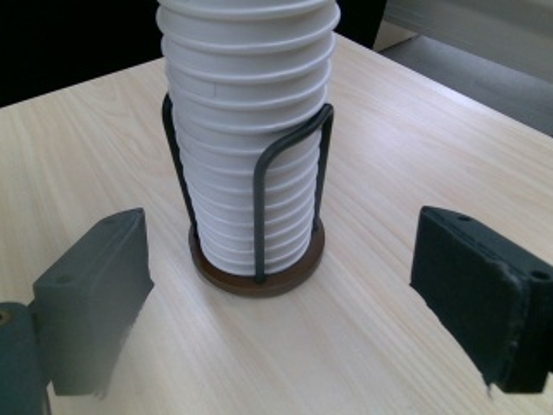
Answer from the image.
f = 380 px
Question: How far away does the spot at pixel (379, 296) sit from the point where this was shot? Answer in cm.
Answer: 27.5 centimetres.

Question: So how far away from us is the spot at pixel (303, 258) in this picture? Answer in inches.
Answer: 10.9 inches.

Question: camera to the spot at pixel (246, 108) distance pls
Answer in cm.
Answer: 17.2 centimetres.

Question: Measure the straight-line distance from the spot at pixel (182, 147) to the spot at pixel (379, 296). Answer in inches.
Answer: 6.8 inches.

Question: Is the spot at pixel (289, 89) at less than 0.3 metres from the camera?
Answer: Yes.

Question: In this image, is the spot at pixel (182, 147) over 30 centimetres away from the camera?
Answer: No.

